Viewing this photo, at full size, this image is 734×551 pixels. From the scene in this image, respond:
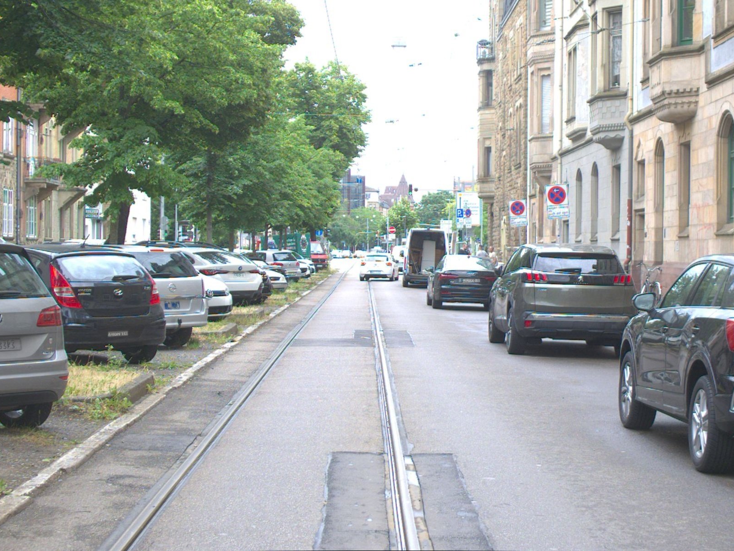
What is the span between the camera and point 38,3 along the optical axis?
53.5 ft

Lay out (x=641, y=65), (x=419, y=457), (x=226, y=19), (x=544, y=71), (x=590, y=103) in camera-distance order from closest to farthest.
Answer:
(x=419, y=457), (x=226, y=19), (x=641, y=65), (x=590, y=103), (x=544, y=71)

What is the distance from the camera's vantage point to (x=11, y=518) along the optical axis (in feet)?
27.9

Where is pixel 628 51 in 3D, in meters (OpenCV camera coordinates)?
(6.75, -5.76, 40.55)

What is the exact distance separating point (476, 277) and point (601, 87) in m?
8.96

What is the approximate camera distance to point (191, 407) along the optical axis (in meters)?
14.4

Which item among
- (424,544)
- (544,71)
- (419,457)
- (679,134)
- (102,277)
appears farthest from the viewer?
(544,71)

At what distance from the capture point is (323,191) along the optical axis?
62462mm

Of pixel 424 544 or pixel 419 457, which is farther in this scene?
pixel 419 457

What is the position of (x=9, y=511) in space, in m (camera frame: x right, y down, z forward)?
(-1.96, 1.29, 8.63)

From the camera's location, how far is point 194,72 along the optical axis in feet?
88.1

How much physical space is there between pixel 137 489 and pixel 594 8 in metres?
40.8

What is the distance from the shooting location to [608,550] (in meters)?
7.95

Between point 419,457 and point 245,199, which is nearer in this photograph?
point 419,457

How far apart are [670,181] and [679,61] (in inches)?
186

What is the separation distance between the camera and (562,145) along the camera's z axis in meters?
55.3

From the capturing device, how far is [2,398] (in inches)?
455

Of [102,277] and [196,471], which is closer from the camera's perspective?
[196,471]

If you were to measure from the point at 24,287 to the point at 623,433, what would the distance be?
490 cm

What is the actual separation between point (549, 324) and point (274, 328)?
753cm

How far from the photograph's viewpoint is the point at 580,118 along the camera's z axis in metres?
49.2

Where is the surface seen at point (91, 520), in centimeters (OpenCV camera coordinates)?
(-149, 132, 855)

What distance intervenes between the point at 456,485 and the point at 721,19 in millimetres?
22268
